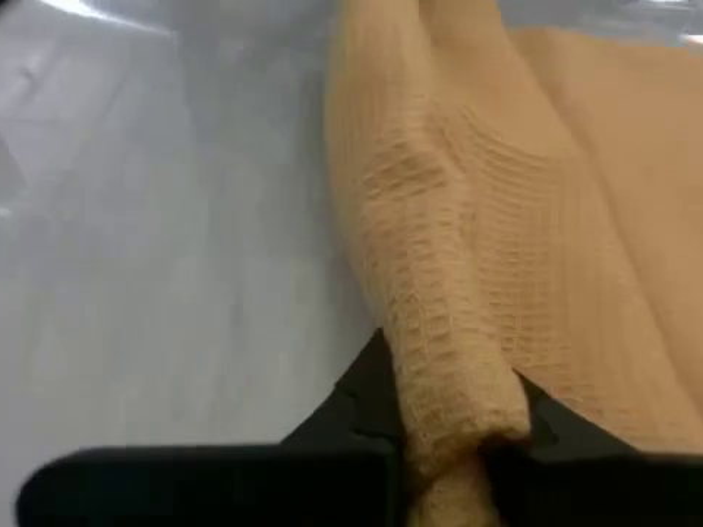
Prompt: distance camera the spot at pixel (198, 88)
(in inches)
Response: approximately 7.8 inches

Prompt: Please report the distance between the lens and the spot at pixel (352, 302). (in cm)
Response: approximately 13.6 centimeters

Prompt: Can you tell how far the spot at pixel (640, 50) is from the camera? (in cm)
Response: approximately 22.7 centimeters

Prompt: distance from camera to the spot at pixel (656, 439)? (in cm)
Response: approximately 10.2 centimeters

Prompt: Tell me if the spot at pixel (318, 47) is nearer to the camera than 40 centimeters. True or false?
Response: true

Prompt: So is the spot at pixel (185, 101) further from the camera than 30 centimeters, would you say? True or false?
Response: false

